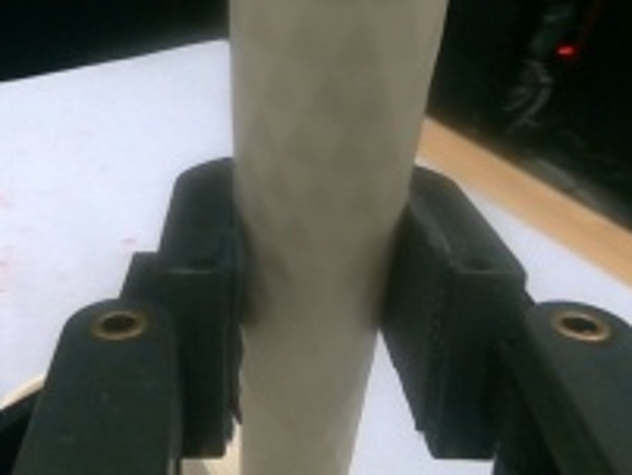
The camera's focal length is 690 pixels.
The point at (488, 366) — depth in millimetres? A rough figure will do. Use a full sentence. Seen from the camera, the point at (488, 366) lies at a depth of 80 millimeters.
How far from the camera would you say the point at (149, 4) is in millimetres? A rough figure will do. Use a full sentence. The camera sees the point at (149, 4) at a depth of 1331 millimeters.
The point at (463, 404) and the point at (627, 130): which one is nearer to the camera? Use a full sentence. In this photo, of the point at (463, 404) and the point at (627, 130), the one closer to the camera is the point at (463, 404).
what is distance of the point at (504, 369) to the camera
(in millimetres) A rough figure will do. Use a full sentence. The distance between the lens and the point at (504, 369) is 78 millimeters.
